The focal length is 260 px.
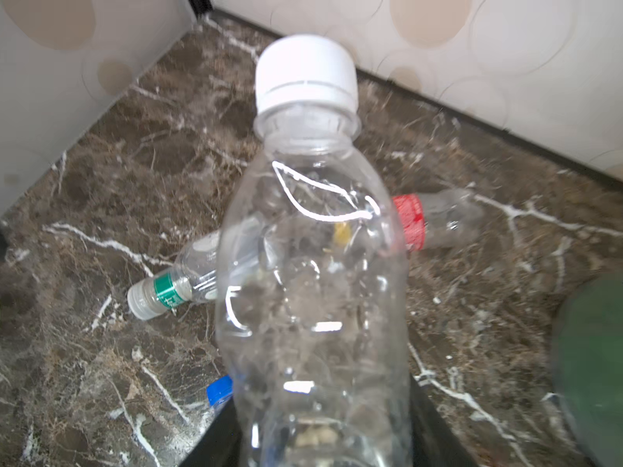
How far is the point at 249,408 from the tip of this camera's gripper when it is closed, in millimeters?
40

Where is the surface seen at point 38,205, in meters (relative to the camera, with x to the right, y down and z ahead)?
(-0.387, -0.038, 0.397)

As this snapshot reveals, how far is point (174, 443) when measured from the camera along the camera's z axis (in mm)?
282

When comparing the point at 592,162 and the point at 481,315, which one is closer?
the point at 481,315

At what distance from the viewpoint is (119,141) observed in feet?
1.381

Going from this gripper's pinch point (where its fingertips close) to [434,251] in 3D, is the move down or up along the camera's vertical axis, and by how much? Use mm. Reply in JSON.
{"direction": "up", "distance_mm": 28}

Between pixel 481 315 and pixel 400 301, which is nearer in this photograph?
pixel 400 301

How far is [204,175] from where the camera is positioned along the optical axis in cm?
38.4

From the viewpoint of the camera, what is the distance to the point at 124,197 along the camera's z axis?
38.8 centimetres

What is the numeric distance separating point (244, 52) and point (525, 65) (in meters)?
0.423

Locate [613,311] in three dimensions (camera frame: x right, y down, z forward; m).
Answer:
(0.265, 0.064, 0.213)

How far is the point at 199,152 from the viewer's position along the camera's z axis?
0.398 meters

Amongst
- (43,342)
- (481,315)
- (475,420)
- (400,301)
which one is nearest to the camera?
(400,301)

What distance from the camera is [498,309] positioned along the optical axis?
28.5 cm

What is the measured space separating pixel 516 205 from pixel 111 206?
21.58 inches

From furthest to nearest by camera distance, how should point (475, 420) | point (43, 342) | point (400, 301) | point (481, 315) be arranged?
point (43, 342) > point (481, 315) > point (475, 420) > point (400, 301)

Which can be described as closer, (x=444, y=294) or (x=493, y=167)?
(x=444, y=294)

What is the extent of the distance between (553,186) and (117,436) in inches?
22.99

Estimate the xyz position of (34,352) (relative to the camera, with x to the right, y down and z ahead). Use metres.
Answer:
(-0.326, 0.131, 0.331)

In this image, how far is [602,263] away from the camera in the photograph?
0.287 m

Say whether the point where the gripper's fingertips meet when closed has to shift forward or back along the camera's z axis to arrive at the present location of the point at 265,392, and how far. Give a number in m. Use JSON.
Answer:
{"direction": "back", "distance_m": 0.034}

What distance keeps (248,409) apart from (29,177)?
608mm

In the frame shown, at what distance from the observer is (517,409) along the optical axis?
0.834ft

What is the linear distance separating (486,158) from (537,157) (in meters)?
0.069

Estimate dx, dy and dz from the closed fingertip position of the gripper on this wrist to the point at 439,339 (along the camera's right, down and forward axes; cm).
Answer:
(13.8, 6.1, 18.8)

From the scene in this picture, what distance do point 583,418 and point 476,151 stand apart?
296 mm

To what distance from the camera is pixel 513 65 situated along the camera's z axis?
31.9cm
